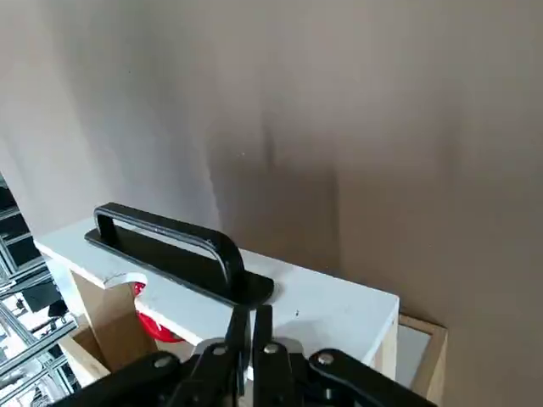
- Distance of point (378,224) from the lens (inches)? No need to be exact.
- 12 inches
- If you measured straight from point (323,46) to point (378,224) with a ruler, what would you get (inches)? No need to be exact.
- 6 inches
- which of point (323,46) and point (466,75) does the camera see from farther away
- point (323,46)
